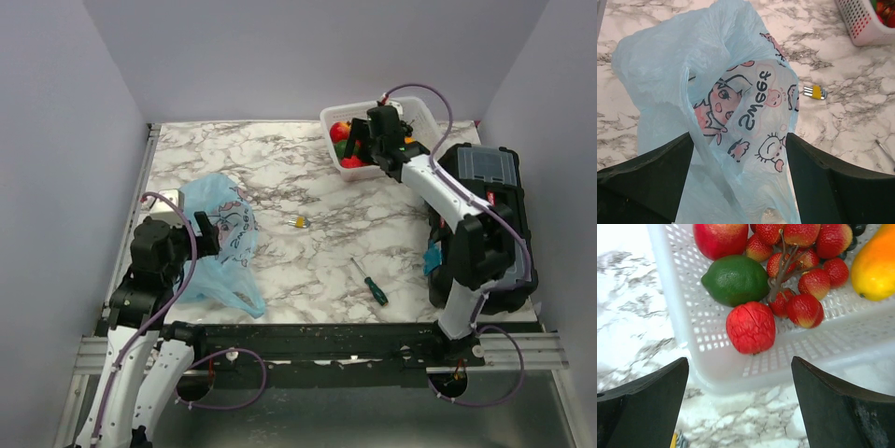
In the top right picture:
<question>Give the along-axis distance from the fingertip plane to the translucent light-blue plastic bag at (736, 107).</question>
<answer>That'd be 17.4 centimeters.</answer>
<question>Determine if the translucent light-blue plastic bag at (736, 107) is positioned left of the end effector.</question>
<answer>Yes.</answer>
